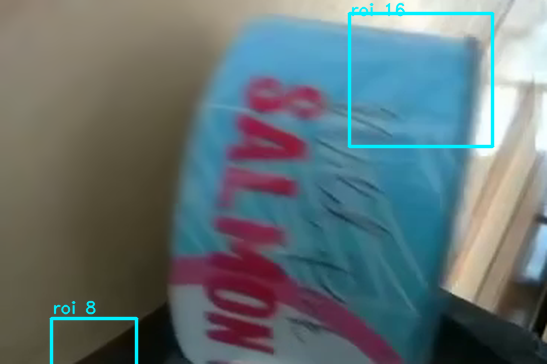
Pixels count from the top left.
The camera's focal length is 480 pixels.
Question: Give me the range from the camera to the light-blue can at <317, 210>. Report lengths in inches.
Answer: 2.4 inches.

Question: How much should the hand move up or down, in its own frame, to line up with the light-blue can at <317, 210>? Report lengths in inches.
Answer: Up 1.4 inches.

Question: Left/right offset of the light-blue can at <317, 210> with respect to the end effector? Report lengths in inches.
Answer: Left 0.2 inches.

